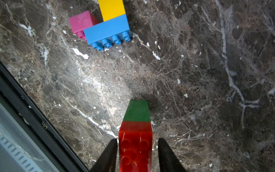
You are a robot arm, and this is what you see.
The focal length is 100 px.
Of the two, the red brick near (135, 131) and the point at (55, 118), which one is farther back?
The point at (55, 118)

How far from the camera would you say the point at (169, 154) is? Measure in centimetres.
7.1cm

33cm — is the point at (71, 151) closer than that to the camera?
Yes

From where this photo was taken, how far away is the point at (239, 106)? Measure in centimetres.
17.3cm

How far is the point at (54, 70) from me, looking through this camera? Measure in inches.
7.1in

